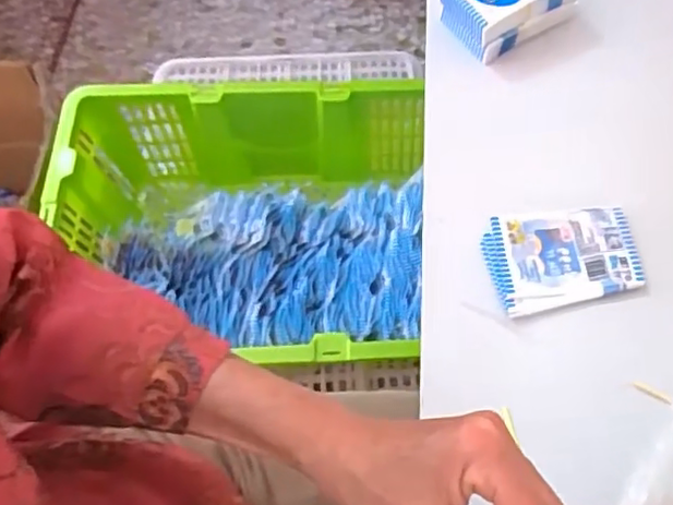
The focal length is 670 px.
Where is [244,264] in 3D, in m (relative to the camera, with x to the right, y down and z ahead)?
(-0.104, 0.013, 0.814)

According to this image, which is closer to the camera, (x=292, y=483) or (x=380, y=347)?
(x=292, y=483)

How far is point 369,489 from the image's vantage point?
30.9 cm

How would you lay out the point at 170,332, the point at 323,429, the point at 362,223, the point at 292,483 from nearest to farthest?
the point at 323,429 < the point at 170,332 < the point at 292,483 < the point at 362,223

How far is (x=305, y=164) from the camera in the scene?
922 mm

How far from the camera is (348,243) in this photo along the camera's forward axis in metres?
0.82

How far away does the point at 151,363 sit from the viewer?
1.161ft

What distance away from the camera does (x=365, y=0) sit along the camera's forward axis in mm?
1517

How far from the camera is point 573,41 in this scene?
0.59 meters

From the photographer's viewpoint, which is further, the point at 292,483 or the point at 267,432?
the point at 292,483

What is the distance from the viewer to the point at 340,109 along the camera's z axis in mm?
831

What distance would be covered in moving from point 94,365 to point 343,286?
0.45 metres

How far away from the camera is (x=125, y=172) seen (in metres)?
0.92

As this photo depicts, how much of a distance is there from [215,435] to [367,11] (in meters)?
1.30

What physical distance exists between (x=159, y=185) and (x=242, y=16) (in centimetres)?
69.2

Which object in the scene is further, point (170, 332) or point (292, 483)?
point (292, 483)

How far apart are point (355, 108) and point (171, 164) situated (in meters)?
0.28

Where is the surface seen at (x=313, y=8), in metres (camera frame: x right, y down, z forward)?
(-0.045, -0.548, 1.514)

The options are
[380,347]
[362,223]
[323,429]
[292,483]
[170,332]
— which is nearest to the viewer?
[323,429]

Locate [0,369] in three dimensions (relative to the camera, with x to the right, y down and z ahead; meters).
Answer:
(-0.162, 0.057, 0.353)

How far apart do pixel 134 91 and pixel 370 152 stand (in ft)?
0.98

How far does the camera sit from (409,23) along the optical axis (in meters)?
1.47

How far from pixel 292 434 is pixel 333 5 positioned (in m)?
1.35
